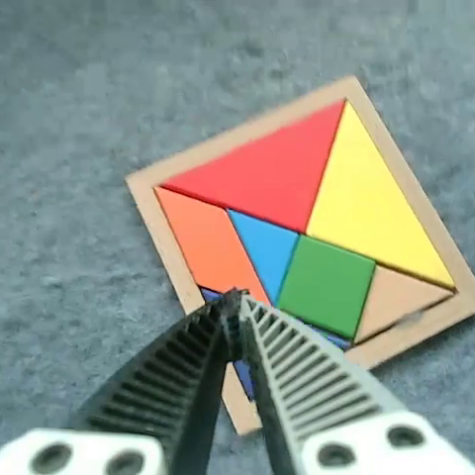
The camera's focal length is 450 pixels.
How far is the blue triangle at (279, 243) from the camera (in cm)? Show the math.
Actual size ≈ 2.3 cm
Edges: (250, 257), (297, 235)
Apparent size = √((297 - 250)² + (257 - 235)²) = 52 px
Distance from the camera = focal length × actual size / apparent size = 450 × 2.3 / 52 = 19.9 cm
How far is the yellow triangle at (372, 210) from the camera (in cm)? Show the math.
Actual size ≈ 4.3 cm
Edges: (322, 240), (402, 193)
Apparent size = √((402 - 322)² + (240 - 193)²) = 93 px
Distance from the camera = focal length × actual size / apparent size = 450 × 4.3 / 93 = 20.8 cm
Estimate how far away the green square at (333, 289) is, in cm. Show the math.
Actual size ≈ 3.4 cm
Edges: (287, 273), (364, 300)
Apparent size = √((364 - 287)² + (300 - 273)²) = 82 px
Distance from the camera = focal length × actual size / apparent size = 450 × 3.4 / 82 = 18.7 cm
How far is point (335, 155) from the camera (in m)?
0.203
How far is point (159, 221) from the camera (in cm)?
19.6
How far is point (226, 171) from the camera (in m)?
0.201
